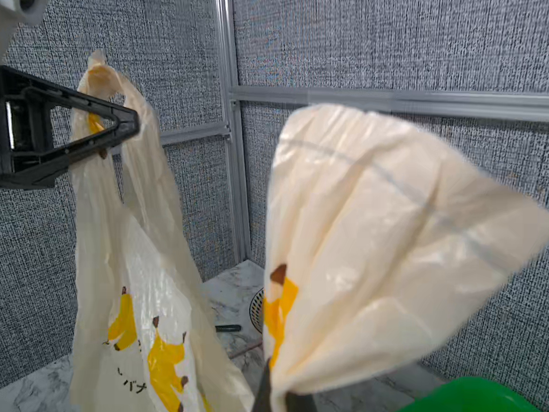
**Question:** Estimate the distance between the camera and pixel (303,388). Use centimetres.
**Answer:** 6.8 centimetres

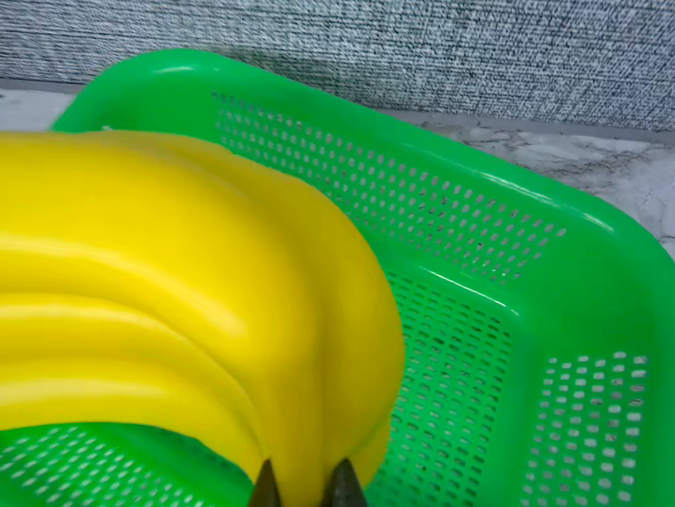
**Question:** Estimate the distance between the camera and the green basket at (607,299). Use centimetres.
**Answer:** 24.9 centimetres

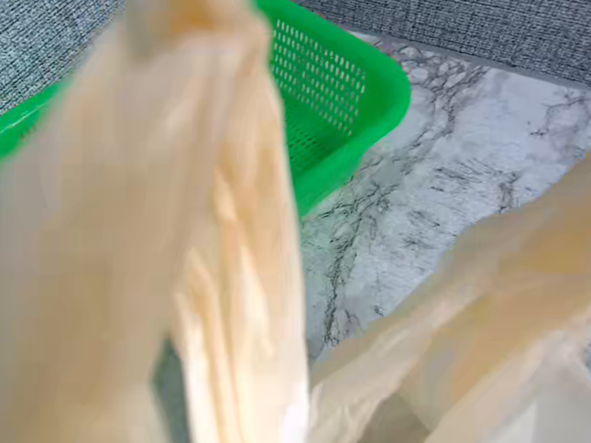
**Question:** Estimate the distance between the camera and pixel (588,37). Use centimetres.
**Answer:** 63.6 centimetres

